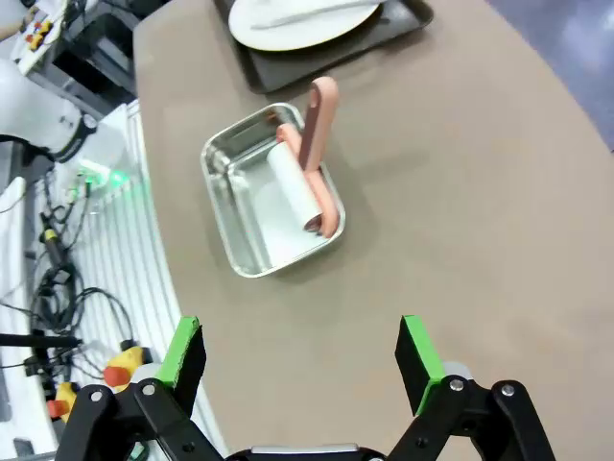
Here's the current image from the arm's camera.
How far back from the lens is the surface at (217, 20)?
About 546 mm
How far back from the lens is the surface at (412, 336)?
About 119 mm
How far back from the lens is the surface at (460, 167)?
About 365 mm
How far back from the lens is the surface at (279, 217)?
About 413 mm
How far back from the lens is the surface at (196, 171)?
About 466 mm
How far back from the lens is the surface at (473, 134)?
About 368 mm
